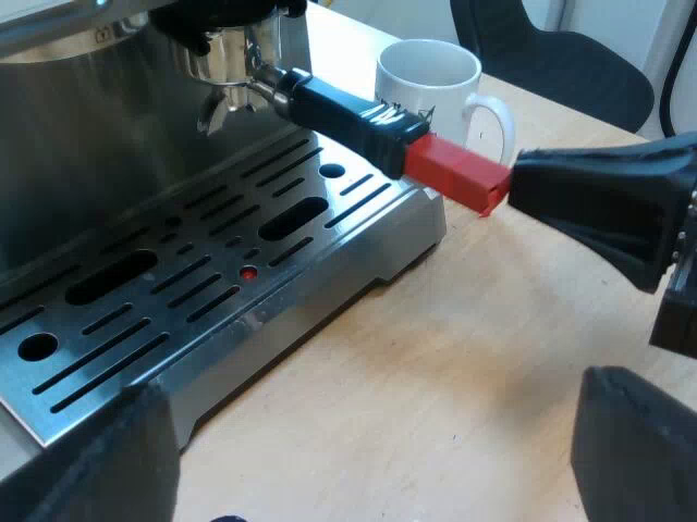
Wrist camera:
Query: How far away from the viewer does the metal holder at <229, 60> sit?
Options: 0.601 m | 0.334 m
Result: 0.334 m
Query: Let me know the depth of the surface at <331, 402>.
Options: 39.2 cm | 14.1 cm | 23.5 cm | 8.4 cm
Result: 39.2 cm
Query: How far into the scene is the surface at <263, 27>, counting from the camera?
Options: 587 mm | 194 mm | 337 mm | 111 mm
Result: 337 mm
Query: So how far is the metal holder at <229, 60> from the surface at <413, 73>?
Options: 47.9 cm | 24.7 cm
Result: 24.7 cm
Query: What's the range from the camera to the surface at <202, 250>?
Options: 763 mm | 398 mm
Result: 398 mm
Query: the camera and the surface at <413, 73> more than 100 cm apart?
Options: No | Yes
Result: No
